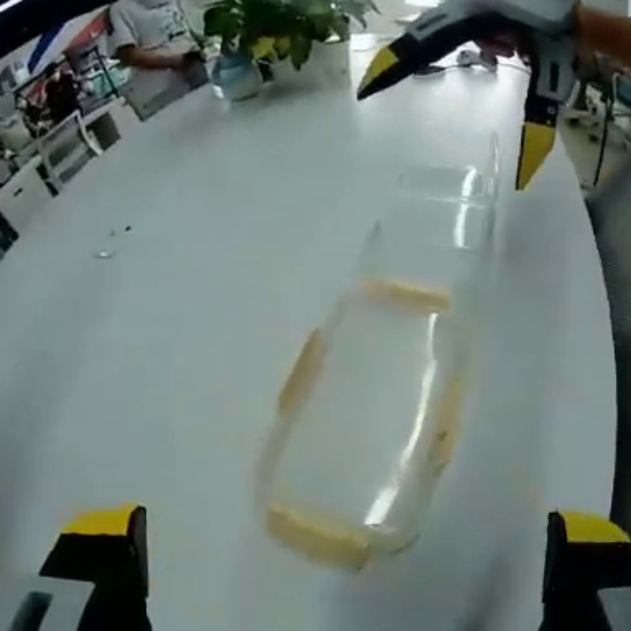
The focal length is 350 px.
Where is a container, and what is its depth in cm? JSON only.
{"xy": [359, 451], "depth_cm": 21.2}
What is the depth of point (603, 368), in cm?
21.5
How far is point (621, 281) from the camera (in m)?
0.269
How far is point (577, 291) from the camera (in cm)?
25.5
